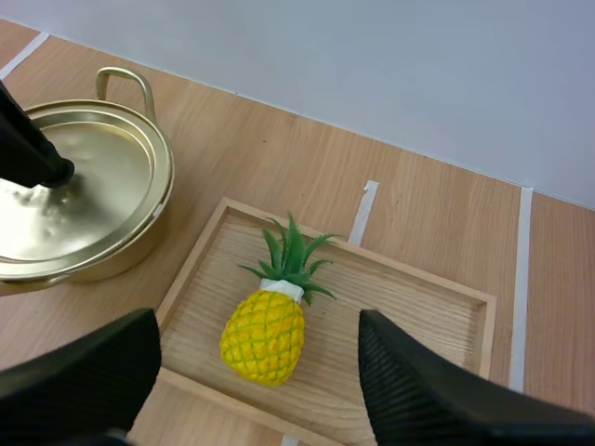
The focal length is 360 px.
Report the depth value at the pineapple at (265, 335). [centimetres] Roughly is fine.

roughly 24 centimetres

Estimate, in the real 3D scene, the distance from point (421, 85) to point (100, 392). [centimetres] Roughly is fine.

roughly 34 centimetres

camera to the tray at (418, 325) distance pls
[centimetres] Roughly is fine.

roughly 31 centimetres

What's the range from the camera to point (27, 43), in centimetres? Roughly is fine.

roughly 44 centimetres

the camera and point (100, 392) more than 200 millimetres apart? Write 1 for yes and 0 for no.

0

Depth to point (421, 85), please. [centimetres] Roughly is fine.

roughly 33 centimetres

